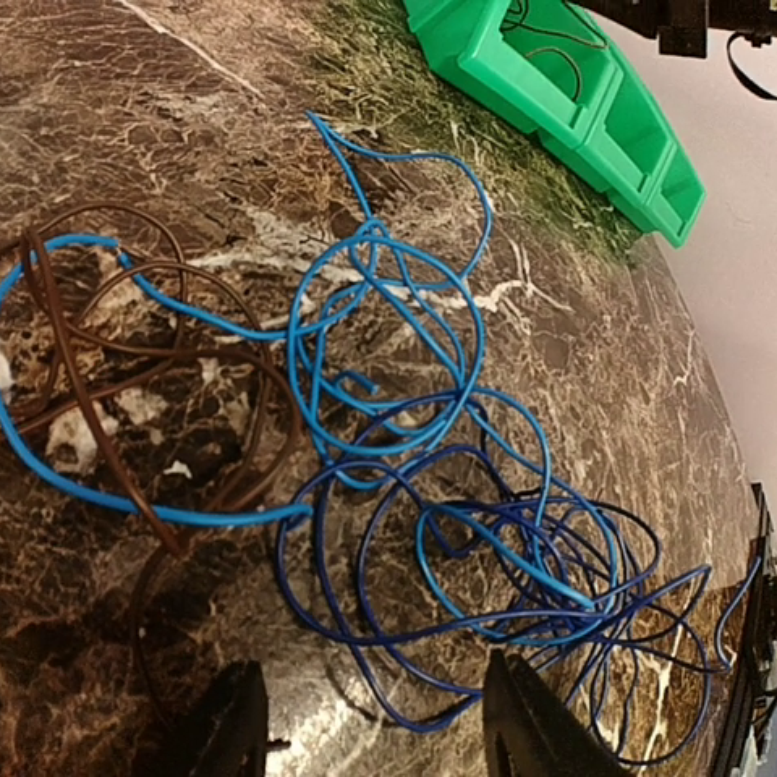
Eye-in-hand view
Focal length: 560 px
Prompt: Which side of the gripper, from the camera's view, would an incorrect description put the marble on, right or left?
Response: right

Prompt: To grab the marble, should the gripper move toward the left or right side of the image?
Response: left

